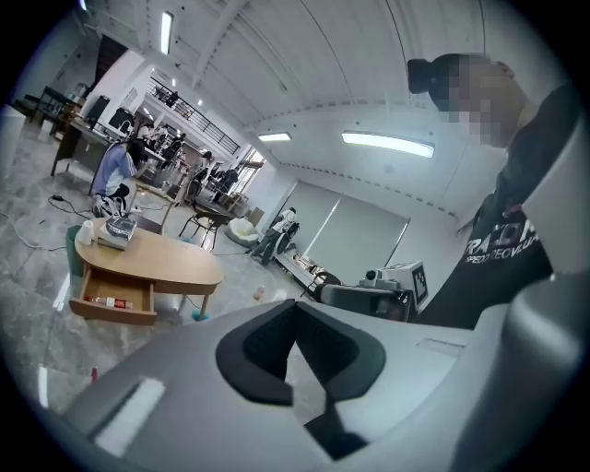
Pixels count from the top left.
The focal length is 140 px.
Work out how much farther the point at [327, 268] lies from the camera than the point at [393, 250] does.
0.66 m
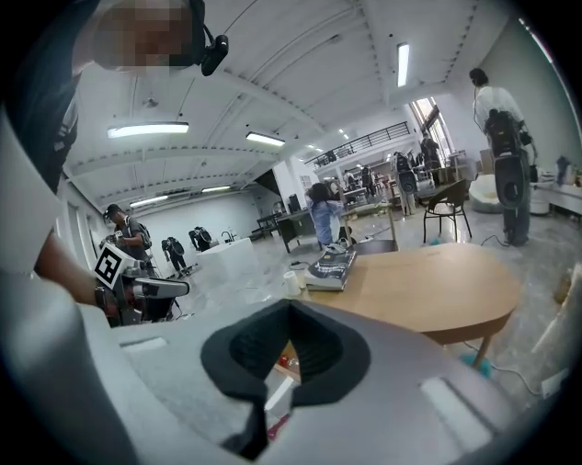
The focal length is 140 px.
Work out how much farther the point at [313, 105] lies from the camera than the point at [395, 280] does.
1.96 m
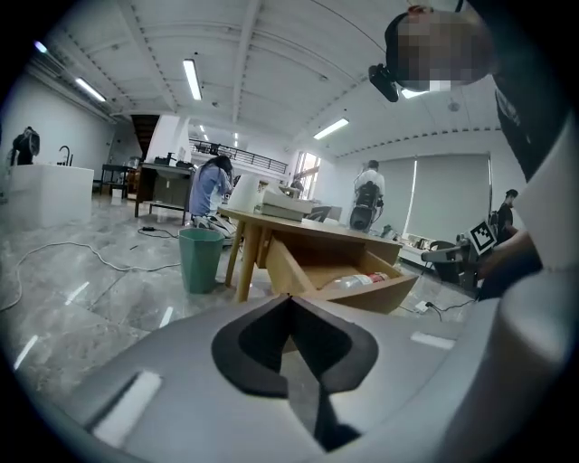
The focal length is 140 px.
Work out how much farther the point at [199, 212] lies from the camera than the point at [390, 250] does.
0.82 m
